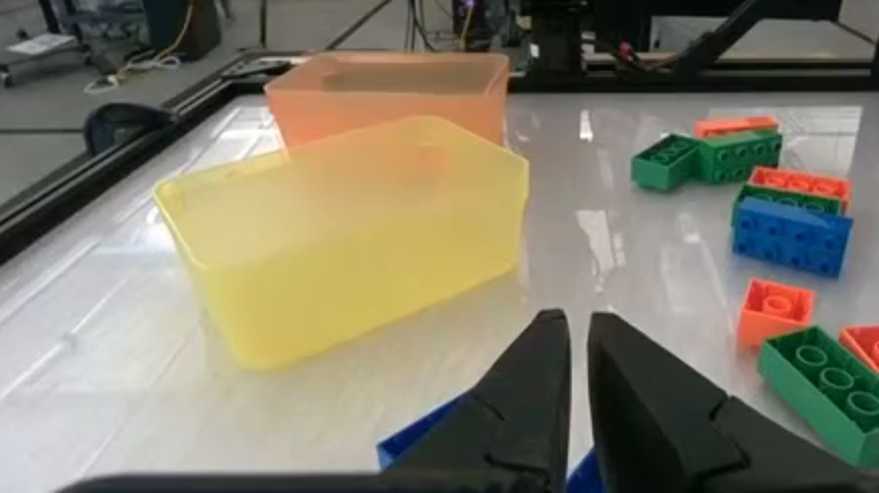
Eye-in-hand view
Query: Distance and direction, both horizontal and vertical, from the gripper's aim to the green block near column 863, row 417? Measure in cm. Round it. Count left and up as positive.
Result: (-13, -10)
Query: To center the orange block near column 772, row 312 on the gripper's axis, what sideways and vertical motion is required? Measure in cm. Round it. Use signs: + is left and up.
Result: (-12, -10)
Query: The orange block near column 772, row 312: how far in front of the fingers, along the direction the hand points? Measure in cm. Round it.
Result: 20
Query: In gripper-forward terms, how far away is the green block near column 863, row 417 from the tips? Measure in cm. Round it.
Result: 12
